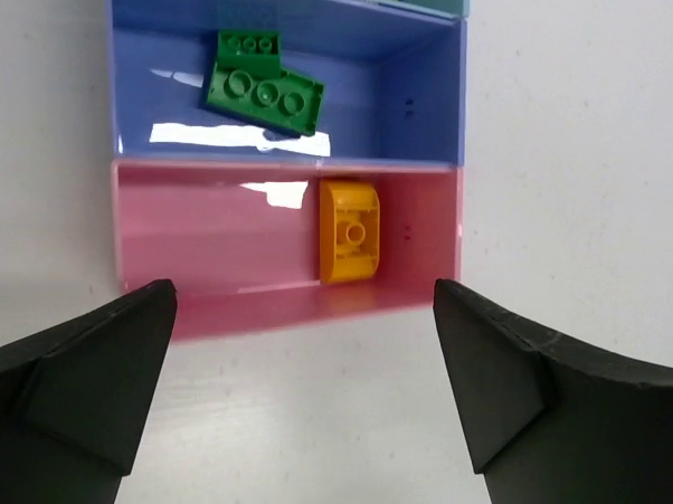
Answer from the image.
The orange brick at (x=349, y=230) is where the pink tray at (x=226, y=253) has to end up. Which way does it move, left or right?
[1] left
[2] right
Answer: [2] right
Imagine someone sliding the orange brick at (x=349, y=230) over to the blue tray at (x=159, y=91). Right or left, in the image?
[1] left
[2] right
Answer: [1] left
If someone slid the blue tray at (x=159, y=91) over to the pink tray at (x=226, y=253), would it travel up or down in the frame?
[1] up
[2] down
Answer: [2] down
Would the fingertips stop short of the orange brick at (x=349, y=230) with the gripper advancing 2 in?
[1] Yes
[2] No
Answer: [1] Yes
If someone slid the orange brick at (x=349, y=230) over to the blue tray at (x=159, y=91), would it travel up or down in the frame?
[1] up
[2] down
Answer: [1] up
